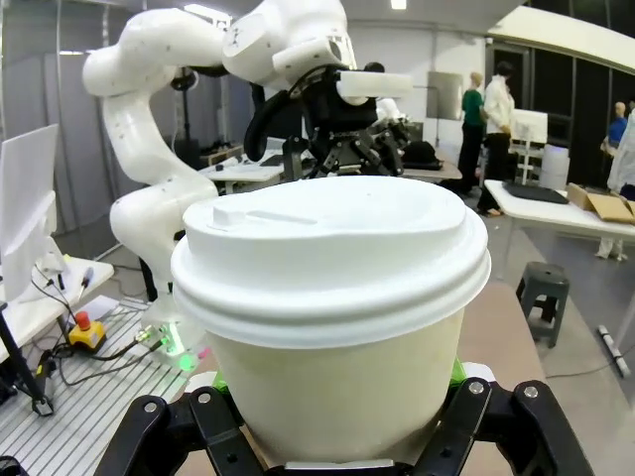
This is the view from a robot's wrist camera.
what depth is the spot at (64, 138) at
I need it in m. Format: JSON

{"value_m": 2.66}

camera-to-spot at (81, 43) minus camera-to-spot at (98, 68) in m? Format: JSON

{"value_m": 1.94}

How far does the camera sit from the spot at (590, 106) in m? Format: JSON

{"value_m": 4.76}

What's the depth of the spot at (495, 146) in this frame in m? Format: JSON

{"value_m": 3.67}

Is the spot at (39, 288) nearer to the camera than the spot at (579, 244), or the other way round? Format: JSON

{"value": "spot at (39, 288)"}

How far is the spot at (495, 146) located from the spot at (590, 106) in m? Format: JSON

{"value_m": 3.31}

